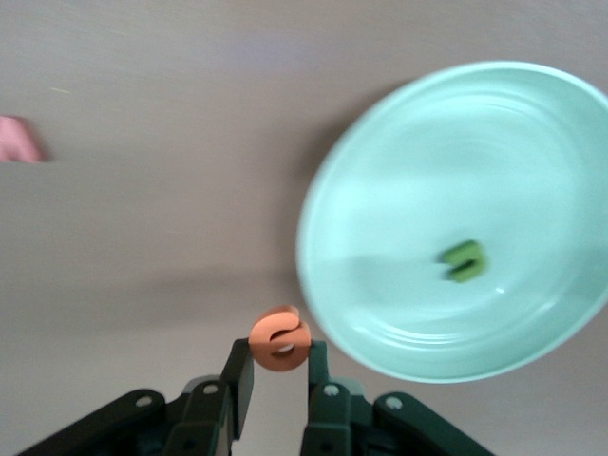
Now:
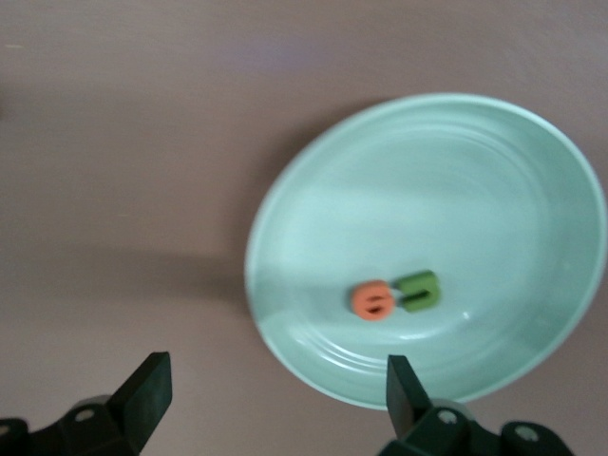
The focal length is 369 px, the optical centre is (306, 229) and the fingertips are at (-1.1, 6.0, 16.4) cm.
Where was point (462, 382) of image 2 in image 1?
[520, 344]
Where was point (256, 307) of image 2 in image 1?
[317, 301]
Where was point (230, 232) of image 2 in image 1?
[279, 232]
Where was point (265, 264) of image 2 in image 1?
[319, 257]
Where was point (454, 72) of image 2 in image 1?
[468, 44]
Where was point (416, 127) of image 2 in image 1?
[441, 103]
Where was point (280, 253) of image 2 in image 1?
[330, 244]
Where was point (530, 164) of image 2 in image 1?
[556, 119]
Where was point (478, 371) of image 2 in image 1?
[535, 331]
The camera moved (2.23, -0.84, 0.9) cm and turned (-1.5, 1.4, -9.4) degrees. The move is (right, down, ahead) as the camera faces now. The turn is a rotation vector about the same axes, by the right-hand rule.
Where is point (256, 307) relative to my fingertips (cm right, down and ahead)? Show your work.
Same point in image 1: (317, 301)
Lens distortion: small
With the camera's turn undone = (317, 301) rotated by (1.5, -1.4, 9.4) degrees = (297, 291)
Parallax in x = 297 - 256 = 41 px
Pixels from centre = 297 - 306 = -9 px
Depth = (focal length * move right - pixels from centre * move ahead) / parallax = (369 * 2.23 - (-9) * 0.9) / 41 = (822.87 - (-8.1)) / 41 = 830.97 / 41 = 20.3 cm
Right of the camera = (x - centre x) * depth / focal length = (256 - 306) * 20.3 / 369 = -2.8 cm
Down from the camera = (y - centre y) * depth / focal length = (307 - 229) * 20.3 / 369 = 4.3 cm
Offset = (right, down, depth) - fingertips = (-2.8, 4.3, 20.3) - (-1.1, 6.0, 16.4) = (-1.7, -1.7, 3.9) cm
Between the fingers? no
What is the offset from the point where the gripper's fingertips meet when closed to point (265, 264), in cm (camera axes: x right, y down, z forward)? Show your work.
Same point in image 1: (319, 257)
Lens distortion: small
With the camera's turn undone = (319, 257) rotated by (1.5, -1.4, 9.4) degrees = (306, 248)
Parallax in x = 306 - 265 = 41 px
Pixels from centre = 306 - 306 = 0 px
Depth = (focal length * move right - pixels from centre * move ahead) / parallax = (369 * 2.23 - 0 * 0.9) / 41 = (822.87 - 0) / 41 = 822.87 / 41 = 20.1 cm
Right of the camera = (x - centre x) * depth / focal length = (265 - 306) * 20.1 / 369 = -2.2 cm
Down from the camera = (y - centre y) * depth / focal length = (264 - 229) * 20.1 / 369 = 1.9 cm
Offset = (right, down, depth) - fingertips = (-2.2, 1.9, 20.1) - (-1.1, 6.0, 16.4) = (-1.1, -4.1, 3.7) cm
Between the fingers? no
